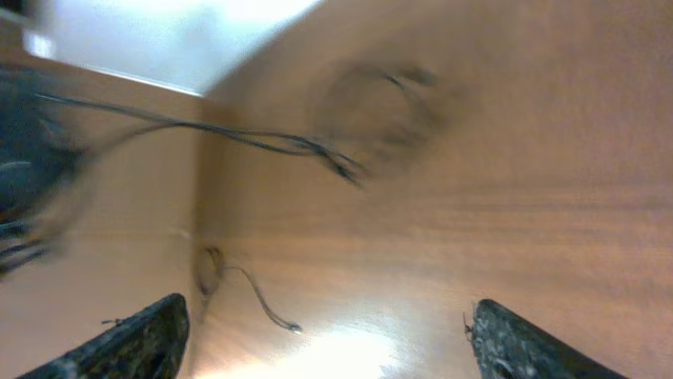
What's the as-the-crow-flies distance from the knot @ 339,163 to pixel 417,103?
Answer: around 16.0 cm
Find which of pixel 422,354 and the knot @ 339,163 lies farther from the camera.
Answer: the knot @ 339,163
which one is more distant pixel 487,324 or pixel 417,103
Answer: pixel 417,103
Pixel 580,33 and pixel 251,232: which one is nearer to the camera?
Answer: pixel 580,33
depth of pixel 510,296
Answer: around 33.6 cm
